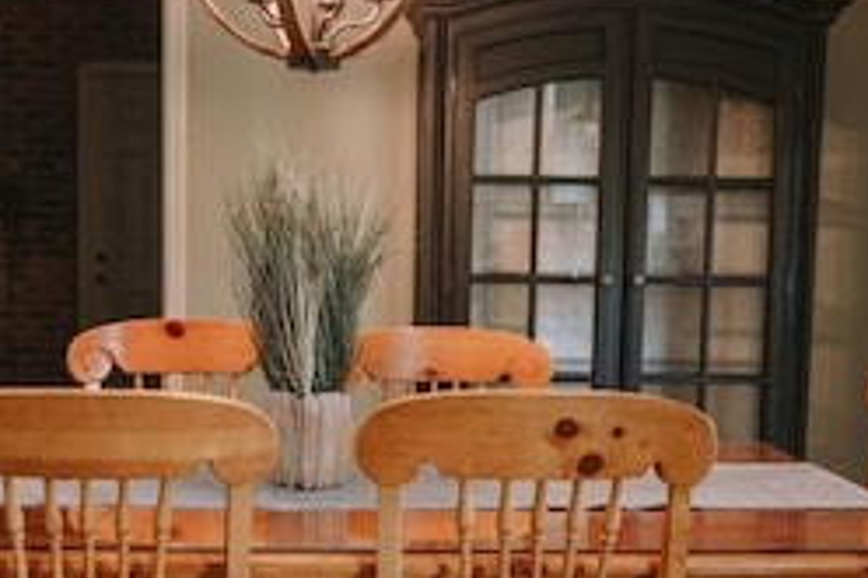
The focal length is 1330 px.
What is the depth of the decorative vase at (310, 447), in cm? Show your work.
Edge pixels: (310, 393), (309, 492)
True size ~ 16.2 cm
Apparent size = sqrt((310 - 309)**2 + (492 - 393)**2) = 99 px
Distance = focal length * true size / apparent size = 1330 * 16.2 / 99 = 217.6 cm
